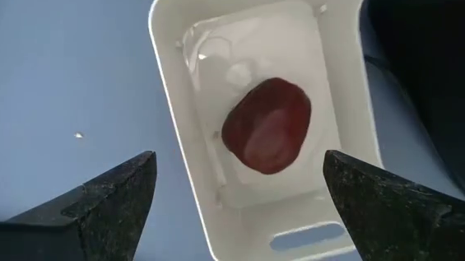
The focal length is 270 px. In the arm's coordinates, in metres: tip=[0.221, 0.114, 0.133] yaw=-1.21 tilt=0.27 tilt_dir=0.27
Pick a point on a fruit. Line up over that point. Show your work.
Fruit: at (268, 125)
Going straight down, the gripper lands at: (234, 129)
Offset right in the picture ≈ 0.024 m
Offset up in the picture ≈ 0.005 m
Picture right, in the arm's axes = (cos(yaw), sin(yaw)) = (cos(-1.21), sin(-1.21)) = (0.353, -0.936)
Picture up, in the arm's axes = (-sin(yaw), cos(yaw)) = (0.936, 0.353)
Move = offset right * picture right + offset up * picture up = 0.024 * (0.353, -0.936) + 0.005 * (0.936, 0.353) = (0.013, -0.021) m
Goal = tip + move = (0.221, 0.114) + (0.013, -0.021) = (0.234, 0.093) m
Length of the move = sqrt(0.013^2 + (-0.021)^2) = 0.025 m
Lined up already (within 0.02 m)? 0.025 >= 0.02, so no
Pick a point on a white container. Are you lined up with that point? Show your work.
White container: at (174, 21)
Going straight down, the gripper lands at: (234, 129)
Offset right in the picture ≈ -0.044 m
Offset up in the picture ≈ 0.081 m
Picture right, in the arm's axes = (cos(yaw), sin(yaw)) = (cos(-1.21), sin(-1.21)) = (0.353, -0.936)
Picture up, in the arm's axes = (-sin(yaw), cos(yaw)) = (0.936, 0.353)
Move = offset right * picture right + offset up * picture up = -0.044 * (0.353, -0.936) + 0.081 * (0.936, 0.353) = (0.060, 0.070) m
Goal = tip + move = (0.221, 0.114) + (0.060, 0.070) = (0.281, 0.184) m
Length of the move = sqrt(0.060^2 + 0.070^2) = 0.092 m
Lined up (within 0.02 m)? 0.092 >= 0.02, so no
